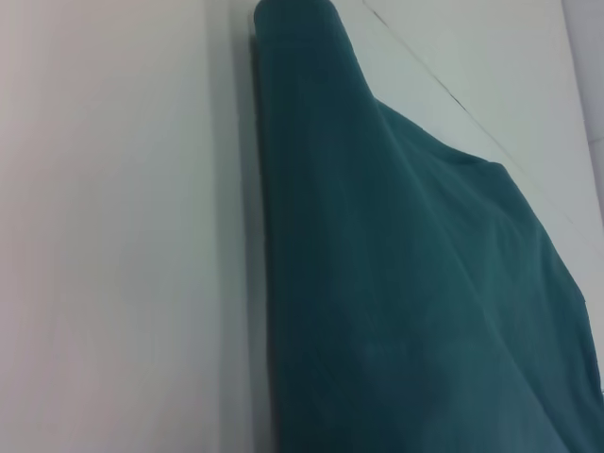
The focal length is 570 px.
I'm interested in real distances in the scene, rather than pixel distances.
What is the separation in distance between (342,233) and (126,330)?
0.271ft

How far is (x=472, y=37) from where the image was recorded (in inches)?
20.09

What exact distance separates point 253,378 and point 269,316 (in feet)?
0.08

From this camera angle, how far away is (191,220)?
0.658ft

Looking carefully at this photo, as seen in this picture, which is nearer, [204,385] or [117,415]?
[117,415]

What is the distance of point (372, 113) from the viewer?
230mm

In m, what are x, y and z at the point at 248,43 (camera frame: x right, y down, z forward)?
(-0.020, -0.081, 0.251)

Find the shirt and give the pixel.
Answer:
[406, 284]

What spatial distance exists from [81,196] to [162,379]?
0.197 feet

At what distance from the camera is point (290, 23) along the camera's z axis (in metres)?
0.24

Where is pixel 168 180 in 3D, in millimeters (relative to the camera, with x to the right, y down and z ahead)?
(-43, -17, 197)

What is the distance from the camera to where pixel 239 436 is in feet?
0.64

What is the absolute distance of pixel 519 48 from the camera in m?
0.64

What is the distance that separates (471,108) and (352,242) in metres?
0.30

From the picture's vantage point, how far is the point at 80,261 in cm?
16.4

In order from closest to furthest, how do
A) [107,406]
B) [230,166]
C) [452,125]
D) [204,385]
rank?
[107,406]
[204,385]
[230,166]
[452,125]

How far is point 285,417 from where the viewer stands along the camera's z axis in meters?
0.21

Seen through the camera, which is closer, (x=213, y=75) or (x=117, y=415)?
(x=117, y=415)
